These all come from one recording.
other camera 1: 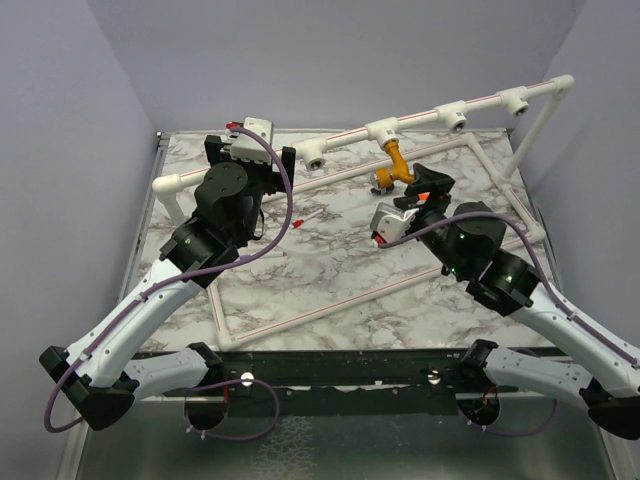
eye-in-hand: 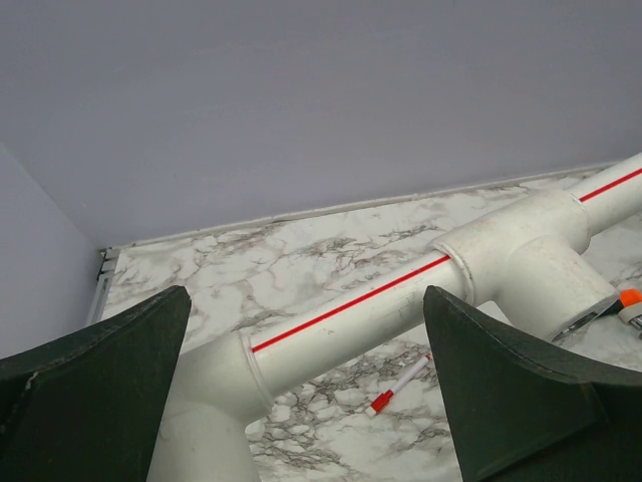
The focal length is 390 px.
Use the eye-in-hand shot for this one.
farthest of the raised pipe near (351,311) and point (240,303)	point (240,303)
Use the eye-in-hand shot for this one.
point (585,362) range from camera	7.7 centimetres
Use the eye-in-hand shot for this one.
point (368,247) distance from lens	66.7 centimetres
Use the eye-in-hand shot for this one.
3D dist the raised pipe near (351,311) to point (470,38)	52.2 centimetres
